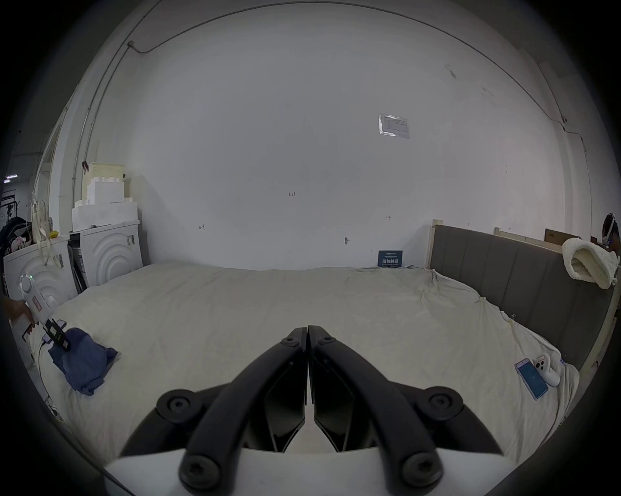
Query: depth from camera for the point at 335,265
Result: 118.1 cm
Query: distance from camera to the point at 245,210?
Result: 111.5 cm
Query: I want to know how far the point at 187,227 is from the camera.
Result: 114.0 cm
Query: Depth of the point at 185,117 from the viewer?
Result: 96.1 cm
